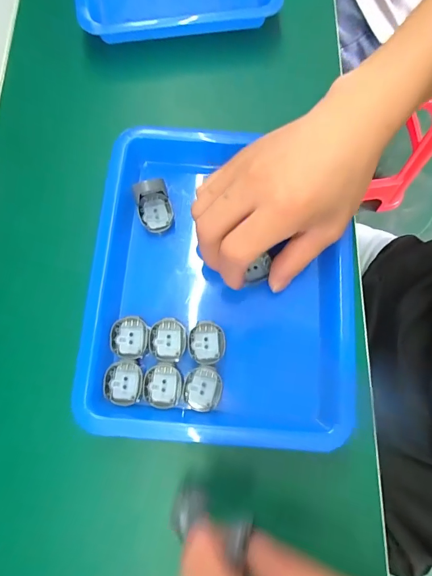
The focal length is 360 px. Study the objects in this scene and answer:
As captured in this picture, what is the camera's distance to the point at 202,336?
0.810 feet

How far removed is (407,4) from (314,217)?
546mm

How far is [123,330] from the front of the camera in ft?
0.81

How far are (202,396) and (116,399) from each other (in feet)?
0.18

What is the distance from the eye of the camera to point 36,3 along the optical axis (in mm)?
378

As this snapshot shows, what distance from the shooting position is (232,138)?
27.3 centimetres

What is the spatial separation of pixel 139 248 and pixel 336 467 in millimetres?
210

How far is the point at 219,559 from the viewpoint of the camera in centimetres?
13.9

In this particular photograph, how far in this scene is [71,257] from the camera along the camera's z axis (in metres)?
0.41

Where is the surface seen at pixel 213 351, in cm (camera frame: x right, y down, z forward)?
(-0.2, 4.3, 24.4)

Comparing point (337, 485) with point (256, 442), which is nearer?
point (256, 442)

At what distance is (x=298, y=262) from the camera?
0.770ft

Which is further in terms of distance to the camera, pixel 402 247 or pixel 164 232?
pixel 402 247

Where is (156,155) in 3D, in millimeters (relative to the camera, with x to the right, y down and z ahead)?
(-45, -99, 269)

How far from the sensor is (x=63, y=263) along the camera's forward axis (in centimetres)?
41.1

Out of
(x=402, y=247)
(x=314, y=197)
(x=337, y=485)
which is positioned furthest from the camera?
(x=402, y=247)

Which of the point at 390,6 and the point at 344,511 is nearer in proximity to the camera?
the point at 344,511

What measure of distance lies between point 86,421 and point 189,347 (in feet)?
0.26

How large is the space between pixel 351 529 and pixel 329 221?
0.19 metres

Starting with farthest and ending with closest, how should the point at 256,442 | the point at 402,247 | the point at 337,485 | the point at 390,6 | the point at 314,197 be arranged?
1. the point at 390,6
2. the point at 402,247
3. the point at 337,485
4. the point at 256,442
5. the point at 314,197

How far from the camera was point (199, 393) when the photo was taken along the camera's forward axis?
238mm

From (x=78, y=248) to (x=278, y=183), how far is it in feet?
0.96

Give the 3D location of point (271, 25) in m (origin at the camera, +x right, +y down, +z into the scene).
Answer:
(0.050, -0.234, 0.321)
